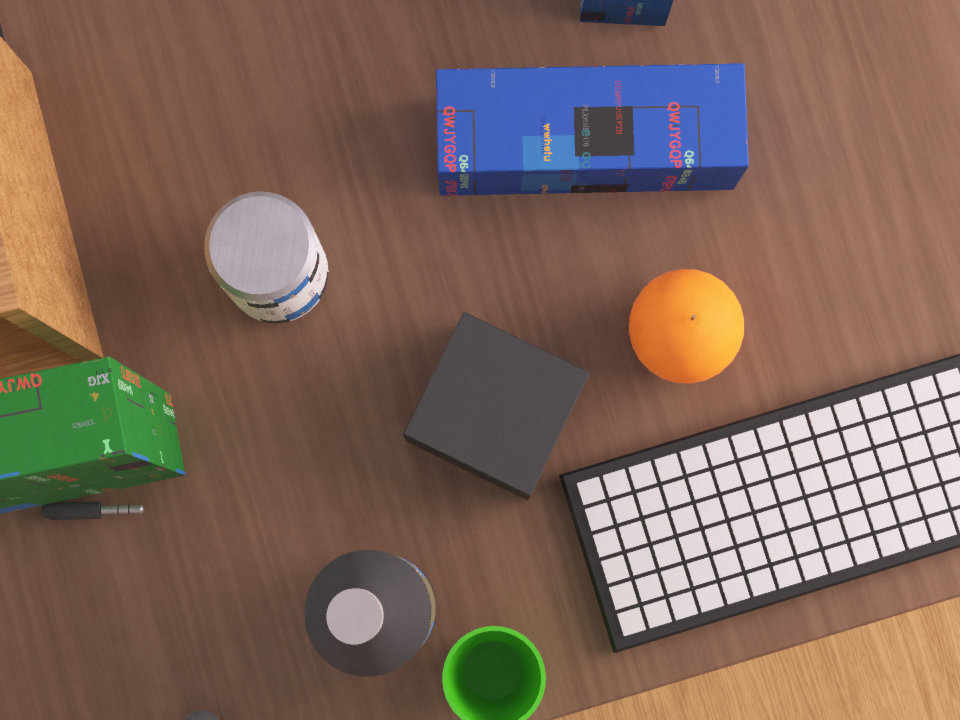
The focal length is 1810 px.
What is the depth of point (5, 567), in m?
1.277
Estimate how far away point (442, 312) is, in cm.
130.0
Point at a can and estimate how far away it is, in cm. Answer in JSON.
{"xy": [266, 257], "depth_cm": 119.3}
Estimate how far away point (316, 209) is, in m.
1.309
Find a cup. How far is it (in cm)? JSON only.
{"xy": [494, 675], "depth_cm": 126.4}
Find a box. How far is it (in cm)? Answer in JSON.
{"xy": [495, 405], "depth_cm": 122.7}
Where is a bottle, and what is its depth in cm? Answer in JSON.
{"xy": [369, 612], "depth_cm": 97.5}
